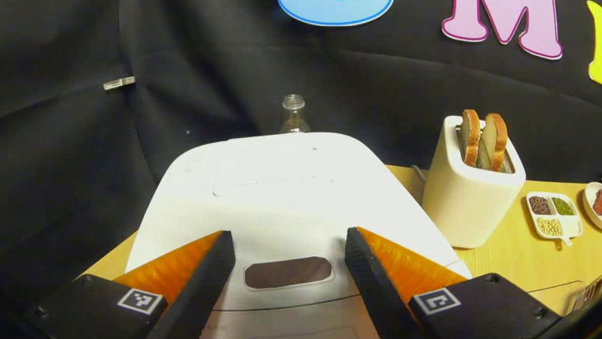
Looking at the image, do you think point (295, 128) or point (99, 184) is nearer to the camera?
point (295, 128)

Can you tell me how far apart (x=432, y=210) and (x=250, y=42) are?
56.8cm

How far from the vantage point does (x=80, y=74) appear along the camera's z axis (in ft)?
1.527

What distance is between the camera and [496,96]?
0.427 m

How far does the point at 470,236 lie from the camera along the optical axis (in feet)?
1.017

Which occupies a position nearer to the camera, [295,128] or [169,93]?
[295,128]

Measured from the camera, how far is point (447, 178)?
0.315 meters

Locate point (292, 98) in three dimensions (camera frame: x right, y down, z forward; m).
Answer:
(-0.014, -0.139, 0.424)

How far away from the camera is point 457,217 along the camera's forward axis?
12.29 inches

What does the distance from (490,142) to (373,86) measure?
0.311 metres

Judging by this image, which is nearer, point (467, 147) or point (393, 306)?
point (393, 306)

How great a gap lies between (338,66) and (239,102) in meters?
0.289

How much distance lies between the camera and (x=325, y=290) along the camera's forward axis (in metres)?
0.142

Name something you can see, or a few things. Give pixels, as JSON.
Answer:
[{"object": "dark oval window", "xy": [287, 272]}, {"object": "clear bottle", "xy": [293, 116]}, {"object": "white rice cooker", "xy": [285, 191]}]

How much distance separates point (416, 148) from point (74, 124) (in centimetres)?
94.5

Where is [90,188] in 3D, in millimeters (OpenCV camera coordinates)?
(-651, 99, 587)

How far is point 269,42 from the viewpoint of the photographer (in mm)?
521

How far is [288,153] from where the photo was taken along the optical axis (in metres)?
0.278
